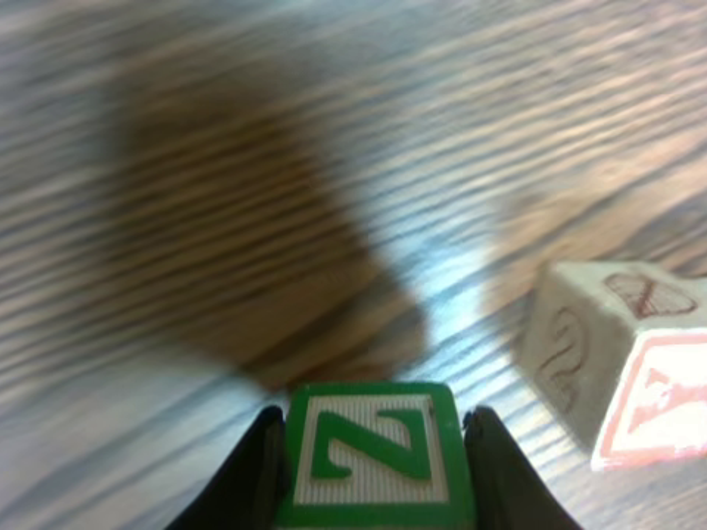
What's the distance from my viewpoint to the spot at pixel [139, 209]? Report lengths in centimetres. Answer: 8
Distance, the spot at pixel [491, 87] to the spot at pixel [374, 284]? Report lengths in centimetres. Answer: 4
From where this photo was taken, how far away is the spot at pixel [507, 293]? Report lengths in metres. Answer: 0.11
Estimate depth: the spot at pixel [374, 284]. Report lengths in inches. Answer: 4
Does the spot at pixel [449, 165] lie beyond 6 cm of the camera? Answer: yes
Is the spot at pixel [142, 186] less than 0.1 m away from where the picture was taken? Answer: yes
